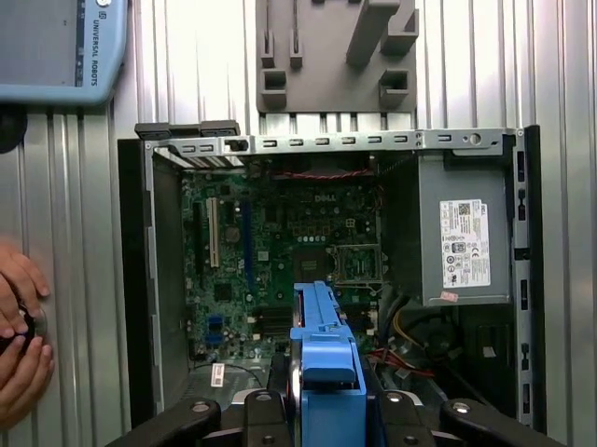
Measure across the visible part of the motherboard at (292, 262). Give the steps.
True size ≈ 24.7 cm
Edge pixels: (185, 267), (385, 259)
Apparent size = √((385 - 185)² + (267 - 259)²) = 200 px
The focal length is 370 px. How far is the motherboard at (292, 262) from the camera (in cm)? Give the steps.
Depth = focal length × true size / apparent size = 370 × 24.7 / 200 = 45.7 cm
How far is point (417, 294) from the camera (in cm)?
34.0
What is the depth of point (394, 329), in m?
0.47
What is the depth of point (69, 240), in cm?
48.1
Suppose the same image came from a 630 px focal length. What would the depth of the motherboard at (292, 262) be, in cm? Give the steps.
Depth = focal length × true size / apparent size = 630 × 24.7 / 200 = 77.8 cm
